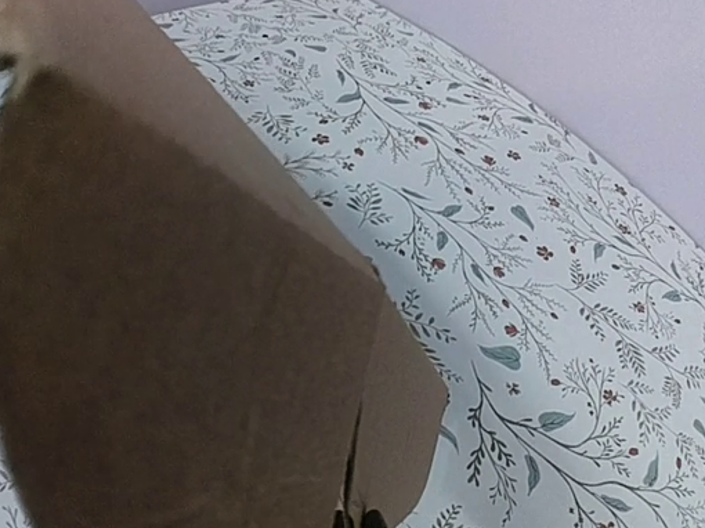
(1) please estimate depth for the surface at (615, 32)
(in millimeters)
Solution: About 455 millimeters
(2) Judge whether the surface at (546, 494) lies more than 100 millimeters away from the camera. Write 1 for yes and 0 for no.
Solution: 1
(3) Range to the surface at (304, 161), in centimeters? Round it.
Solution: About 42 centimeters
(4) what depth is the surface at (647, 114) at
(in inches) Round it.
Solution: About 18 inches
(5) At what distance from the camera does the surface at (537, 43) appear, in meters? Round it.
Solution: About 0.55 meters
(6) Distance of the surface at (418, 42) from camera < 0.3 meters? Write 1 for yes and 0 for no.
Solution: 0
